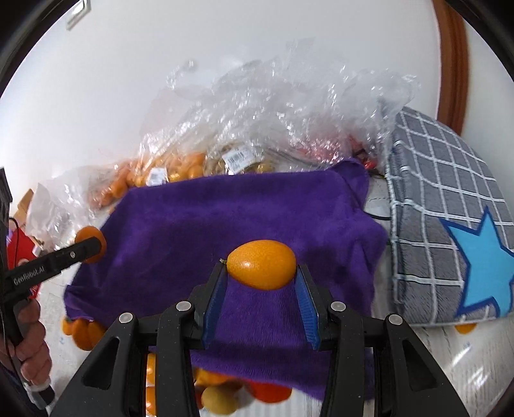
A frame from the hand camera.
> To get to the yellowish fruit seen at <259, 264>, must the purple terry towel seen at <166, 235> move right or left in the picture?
Right.
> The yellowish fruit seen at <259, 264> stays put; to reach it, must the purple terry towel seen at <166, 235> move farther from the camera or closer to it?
Closer.
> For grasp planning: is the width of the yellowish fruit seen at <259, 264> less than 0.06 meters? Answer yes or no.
Yes.
